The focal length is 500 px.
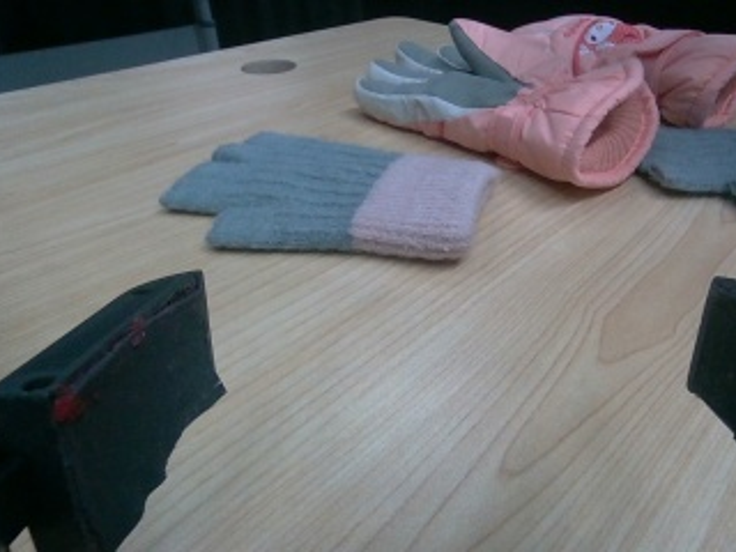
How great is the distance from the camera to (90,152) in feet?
1.05

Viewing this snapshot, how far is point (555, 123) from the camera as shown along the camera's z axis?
24.3 cm

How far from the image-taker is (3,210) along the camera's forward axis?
26.6 centimetres

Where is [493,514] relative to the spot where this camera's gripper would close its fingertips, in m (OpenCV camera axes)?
(0.015, 0.055, 0.016)

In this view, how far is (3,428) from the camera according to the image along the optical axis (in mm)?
60

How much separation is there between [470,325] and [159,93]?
0.35 meters

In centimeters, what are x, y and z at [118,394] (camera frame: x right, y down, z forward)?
(-3.3, 1.6, 6.9)

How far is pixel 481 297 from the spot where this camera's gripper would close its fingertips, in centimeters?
8.8

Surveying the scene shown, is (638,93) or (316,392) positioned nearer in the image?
(316,392)

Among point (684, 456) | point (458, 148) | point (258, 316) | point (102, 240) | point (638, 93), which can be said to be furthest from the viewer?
point (458, 148)

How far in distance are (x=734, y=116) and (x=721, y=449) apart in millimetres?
316

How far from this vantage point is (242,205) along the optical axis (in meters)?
0.25

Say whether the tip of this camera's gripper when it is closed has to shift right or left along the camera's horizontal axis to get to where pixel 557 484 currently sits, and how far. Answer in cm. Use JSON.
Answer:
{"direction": "right", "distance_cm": 3.4}

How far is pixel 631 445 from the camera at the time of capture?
0.464 ft

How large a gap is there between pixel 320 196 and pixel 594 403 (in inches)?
6.01

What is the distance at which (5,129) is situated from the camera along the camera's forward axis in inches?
13.93

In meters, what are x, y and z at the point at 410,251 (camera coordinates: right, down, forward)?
(0.019, -0.010, 0.216)

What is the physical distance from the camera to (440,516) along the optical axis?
0.422 feet

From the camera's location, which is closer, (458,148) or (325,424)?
(325,424)

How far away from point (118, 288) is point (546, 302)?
0.17 metres

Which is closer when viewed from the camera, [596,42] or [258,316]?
[258,316]

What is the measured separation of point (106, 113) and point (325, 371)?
307 millimetres

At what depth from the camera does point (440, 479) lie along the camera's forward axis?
13.7cm

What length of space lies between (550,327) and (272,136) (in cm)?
19.9

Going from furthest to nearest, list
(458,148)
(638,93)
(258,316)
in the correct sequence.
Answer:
(458,148), (638,93), (258,316)

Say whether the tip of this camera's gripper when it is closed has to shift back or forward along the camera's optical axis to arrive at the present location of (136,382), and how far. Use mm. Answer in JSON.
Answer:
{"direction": "back", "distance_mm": 40}

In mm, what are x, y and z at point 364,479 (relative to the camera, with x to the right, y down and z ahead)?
(-1, 56, 138)
